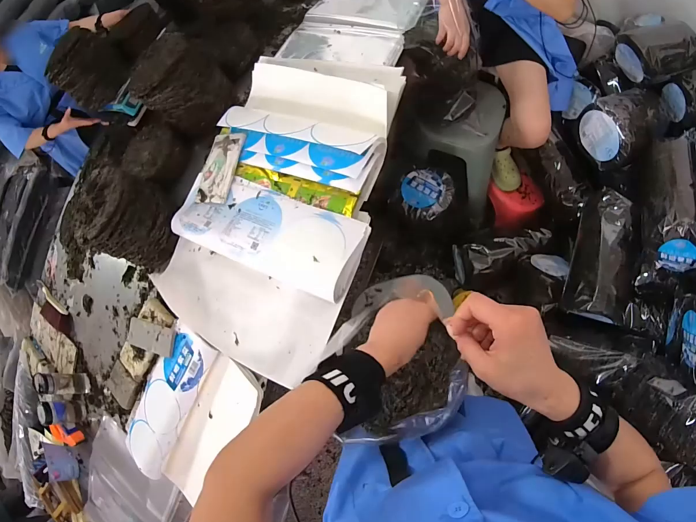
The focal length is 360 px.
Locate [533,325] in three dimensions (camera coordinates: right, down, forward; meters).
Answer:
(0.157, 0.055, 0.269)

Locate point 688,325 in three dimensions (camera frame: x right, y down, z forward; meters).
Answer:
(0.774, 0.146, 0.520)

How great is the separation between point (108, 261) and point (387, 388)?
3.064 feet

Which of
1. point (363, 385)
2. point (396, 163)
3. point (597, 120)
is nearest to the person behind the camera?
point (363, 385)

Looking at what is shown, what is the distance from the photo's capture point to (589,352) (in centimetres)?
82.8

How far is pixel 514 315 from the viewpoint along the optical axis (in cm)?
27.2

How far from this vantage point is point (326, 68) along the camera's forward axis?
826 mm

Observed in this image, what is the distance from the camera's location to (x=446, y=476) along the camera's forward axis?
0.995 feet

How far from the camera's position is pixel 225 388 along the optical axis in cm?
72.5

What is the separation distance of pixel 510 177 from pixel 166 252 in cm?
114.5

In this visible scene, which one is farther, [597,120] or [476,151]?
[476,151]

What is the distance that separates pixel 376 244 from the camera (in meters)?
1.443

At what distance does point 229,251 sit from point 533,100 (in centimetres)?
83.6

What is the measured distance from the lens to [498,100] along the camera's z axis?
98.8cm

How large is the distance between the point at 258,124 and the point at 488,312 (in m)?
0.688

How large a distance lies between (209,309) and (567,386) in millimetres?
747

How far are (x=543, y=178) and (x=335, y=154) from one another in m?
0.779

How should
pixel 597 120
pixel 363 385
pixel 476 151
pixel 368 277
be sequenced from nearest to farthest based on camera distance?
pixel 363 385 < pixel 597 120 < pixel 476 151 < pixel 368 277

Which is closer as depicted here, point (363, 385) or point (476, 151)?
point (363, 385)

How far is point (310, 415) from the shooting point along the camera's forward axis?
1.002ft

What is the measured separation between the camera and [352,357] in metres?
0.378

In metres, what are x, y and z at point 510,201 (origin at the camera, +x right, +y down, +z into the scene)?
(0.597, -0.226, 1.205)

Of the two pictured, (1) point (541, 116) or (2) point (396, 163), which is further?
(2) point (396, 163)
